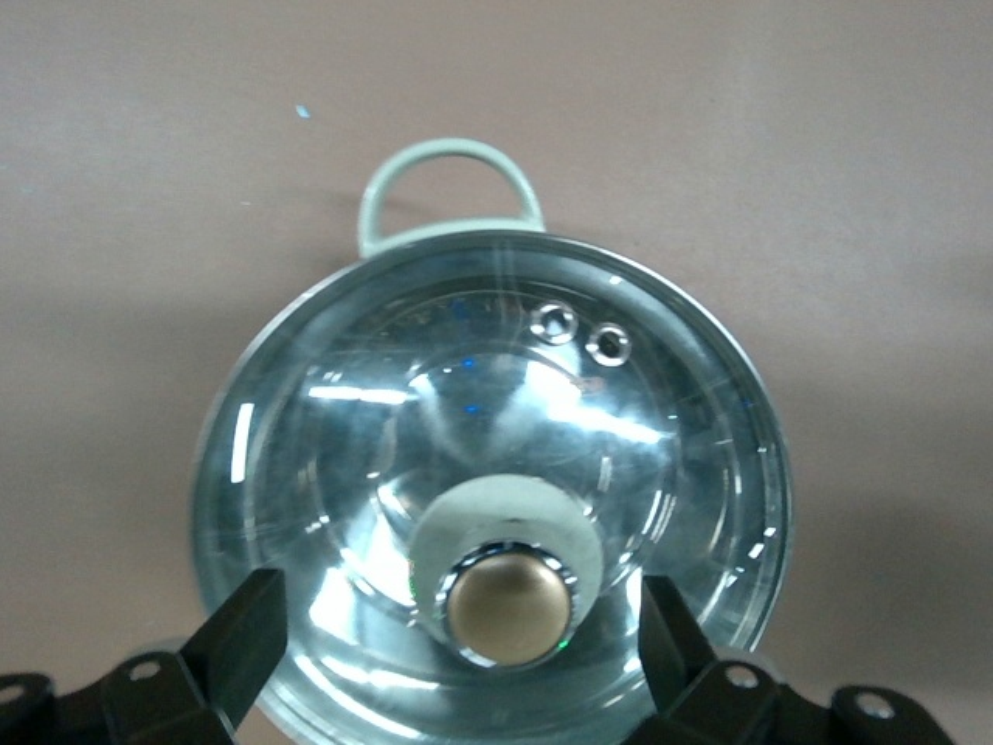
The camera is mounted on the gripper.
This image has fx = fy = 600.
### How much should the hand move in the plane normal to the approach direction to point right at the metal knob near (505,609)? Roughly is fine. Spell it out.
One centimetre right and one centimetre down.

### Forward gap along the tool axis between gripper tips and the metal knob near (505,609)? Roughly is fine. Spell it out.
Two centimetres.

